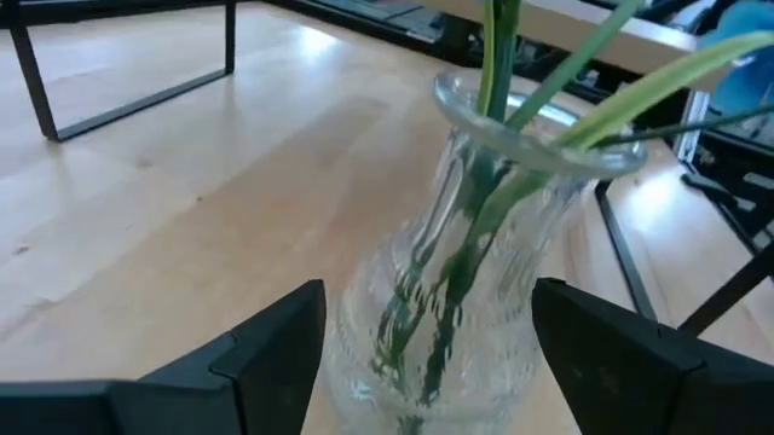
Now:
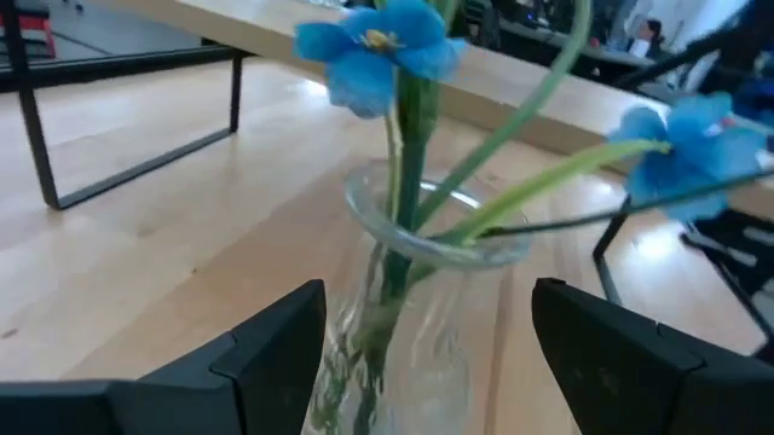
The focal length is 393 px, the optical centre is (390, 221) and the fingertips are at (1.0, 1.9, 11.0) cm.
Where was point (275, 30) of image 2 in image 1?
out of view
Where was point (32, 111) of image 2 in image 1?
[25, 49]
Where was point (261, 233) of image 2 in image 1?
[263, 167]
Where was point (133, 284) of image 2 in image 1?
[137, 210]
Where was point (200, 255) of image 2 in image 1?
[203, 185]
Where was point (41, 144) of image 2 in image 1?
[37, 79]
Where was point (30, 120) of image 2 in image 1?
[24, 57]
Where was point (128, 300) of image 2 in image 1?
[131, 225]
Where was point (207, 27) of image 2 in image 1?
out of view
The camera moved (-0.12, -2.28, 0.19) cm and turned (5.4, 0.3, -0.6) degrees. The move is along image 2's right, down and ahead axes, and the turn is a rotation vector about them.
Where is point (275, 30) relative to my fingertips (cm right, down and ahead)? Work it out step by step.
In image 1: out of view, so can't triangulate
Depth by eye ≈ 17.3 cm
Right of the camera = (x − centre x) × depth ÷ focal length = (275 − 390) × 17.3 ÷ 393 = -5.1 cm
Down from the camera = (y − centre y) × depth ÷ focal length = (30 − 221) × 17.3 ÷ 393 = -8.4 cm
From the fingertips = (right, down, depth) − fingertips = (-5.1, -8.4, 17.3) − (1.0, 1.9, 11.0) = (-6.1, -10.3, 6.3) cm
If I closed now, would that point be between the fingertips? no
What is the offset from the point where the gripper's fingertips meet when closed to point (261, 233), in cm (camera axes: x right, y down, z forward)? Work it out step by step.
In image 1: (263, 167)
Lens distortion: small
Corrected for the turn = (263, 167) rotated by (-5.4, -0.3, 0.6) degrees = (262, 203)
Parallax in y = 203 − 233 = -30 px
Pixels from centre = 203 − 221 = -18 px
Depth = (focal length × move down − pixels from centre × move ahead) ÷ parallax = (393 × (-2.28) − (-18) × 0.19) ÷ (-30) = (-896.04 − (-3.42)) ÷ (-30) = -892.62 ÷ (-30) = 29.8 cm
Right of the camera = (x − centre x) × depth ÷ focal length = (261 − 390) × 29.8 ÷ 393 = -9.8 cm
Down from the camera = (y − centre y) × depth ÷ focal length = (233 − 221) × 29.8 ÷ 393 = 0.9 cm
From the fingertips = (right, down, depth) − fingertips = (-9.8, 0.9, 29.8) − (1.0, 1.9, 11.0) = (-10.8, -1.0, 18.8) cm
If I closed now, would that point be between the fingertips? no
